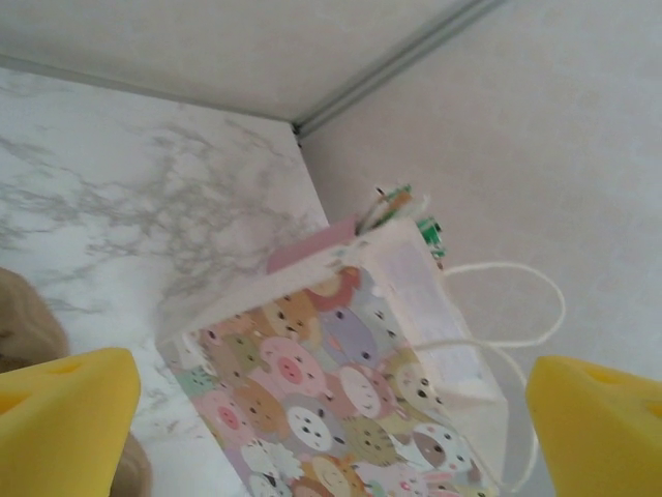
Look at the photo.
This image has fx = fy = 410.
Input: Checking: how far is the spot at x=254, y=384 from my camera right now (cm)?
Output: 36.4 cm
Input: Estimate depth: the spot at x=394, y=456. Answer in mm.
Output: 322 mm
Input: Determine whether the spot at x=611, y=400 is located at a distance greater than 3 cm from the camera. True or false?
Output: true
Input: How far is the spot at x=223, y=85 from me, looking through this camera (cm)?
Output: 61.5 cm
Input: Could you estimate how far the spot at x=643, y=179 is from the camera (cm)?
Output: 56.5 cm
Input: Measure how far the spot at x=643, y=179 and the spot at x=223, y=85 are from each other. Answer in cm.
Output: 62.5 cm
